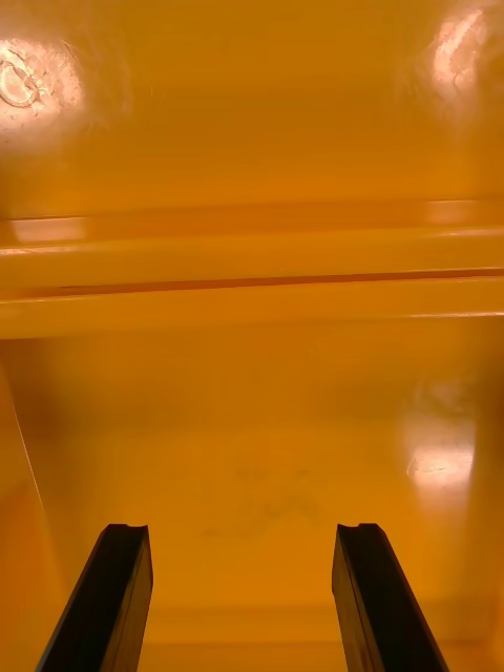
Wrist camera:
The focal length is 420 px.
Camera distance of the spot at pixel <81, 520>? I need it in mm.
About 263 mm.

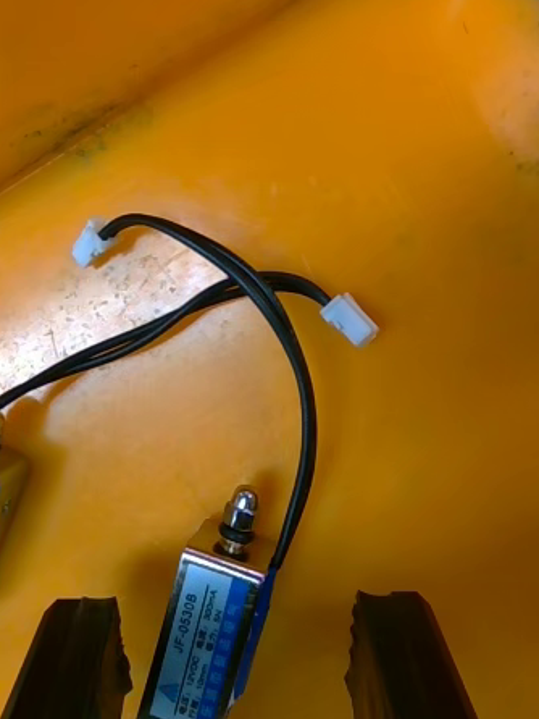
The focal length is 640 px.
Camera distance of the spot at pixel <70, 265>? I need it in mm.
About 112 mm.

